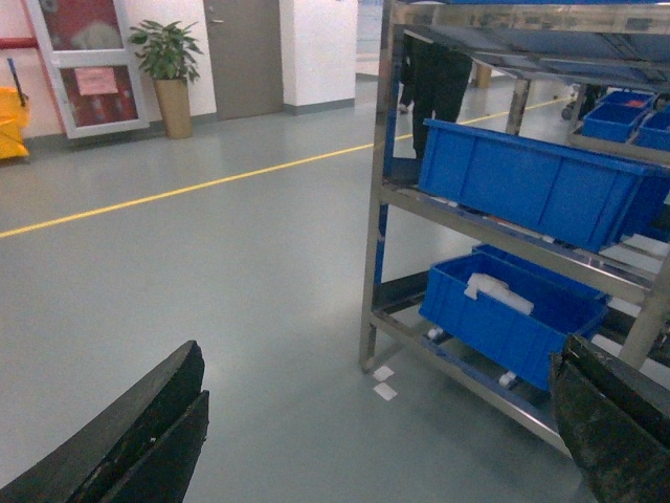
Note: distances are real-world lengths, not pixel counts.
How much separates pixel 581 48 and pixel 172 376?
3.249ft

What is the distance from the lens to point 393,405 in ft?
4.474

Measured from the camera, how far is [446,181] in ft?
3.351

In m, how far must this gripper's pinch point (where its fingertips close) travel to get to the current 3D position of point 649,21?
0.779

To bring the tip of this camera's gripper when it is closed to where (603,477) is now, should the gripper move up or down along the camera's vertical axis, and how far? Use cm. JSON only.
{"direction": "down", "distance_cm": 2.1}

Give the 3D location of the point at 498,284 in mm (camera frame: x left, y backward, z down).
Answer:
(-421, -1135, 64)

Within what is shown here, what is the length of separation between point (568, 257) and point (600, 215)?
98 millimetres

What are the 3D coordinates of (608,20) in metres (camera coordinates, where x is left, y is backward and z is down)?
(-0.415, -0.654, -0.376)

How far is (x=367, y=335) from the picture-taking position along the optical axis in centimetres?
138.1

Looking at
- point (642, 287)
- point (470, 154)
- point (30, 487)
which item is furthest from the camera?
point (470, 154)

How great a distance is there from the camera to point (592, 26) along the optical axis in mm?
673

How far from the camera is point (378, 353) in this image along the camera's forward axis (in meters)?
1.573

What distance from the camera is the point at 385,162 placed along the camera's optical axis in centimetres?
107.8

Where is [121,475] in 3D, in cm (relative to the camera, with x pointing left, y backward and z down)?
(3.8, -7.3, 3.7)

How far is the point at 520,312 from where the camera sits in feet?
3.503

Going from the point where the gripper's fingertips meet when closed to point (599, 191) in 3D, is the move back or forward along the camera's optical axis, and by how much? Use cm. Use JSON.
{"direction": "forward", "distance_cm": 68.6}

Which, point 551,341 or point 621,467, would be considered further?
point 551,341

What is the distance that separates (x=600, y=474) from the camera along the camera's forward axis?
0.084 m

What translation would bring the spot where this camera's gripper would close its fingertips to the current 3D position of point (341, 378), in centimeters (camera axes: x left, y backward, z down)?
(1.1, -136.4, 38.6)

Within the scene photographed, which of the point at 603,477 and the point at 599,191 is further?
the point at 599,191

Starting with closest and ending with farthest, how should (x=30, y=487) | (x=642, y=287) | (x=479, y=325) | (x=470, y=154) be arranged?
(x=30, y=487), (x=642, y=287), (x=470, y=154), (x=479, y=325)

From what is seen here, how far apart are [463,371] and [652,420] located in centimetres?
110.7

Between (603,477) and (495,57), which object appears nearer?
(603,477)

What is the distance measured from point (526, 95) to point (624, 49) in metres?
0.743

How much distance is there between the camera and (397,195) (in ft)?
3.512

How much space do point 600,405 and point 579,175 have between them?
0.852m

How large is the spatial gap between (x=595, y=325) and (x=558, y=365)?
1.138 meters
